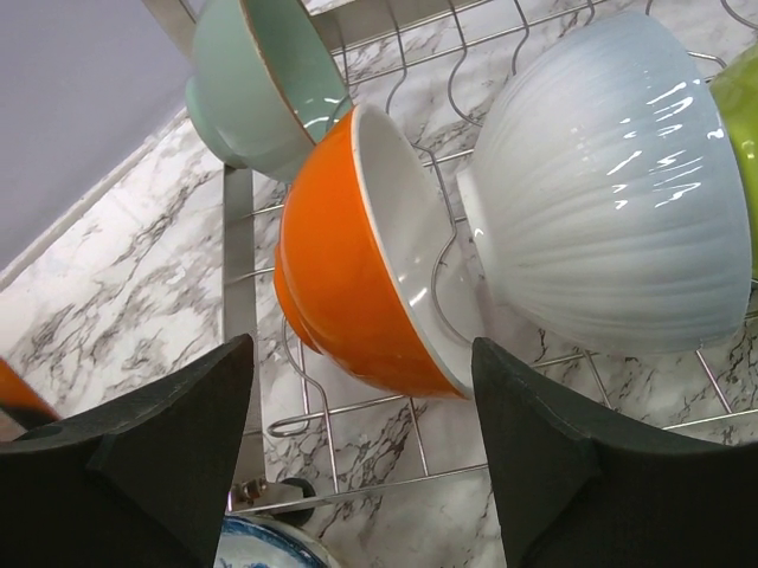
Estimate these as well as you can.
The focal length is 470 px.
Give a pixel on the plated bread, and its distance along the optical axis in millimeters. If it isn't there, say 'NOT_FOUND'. NOT_FOUND
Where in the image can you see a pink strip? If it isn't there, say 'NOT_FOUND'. NOT_FOUND
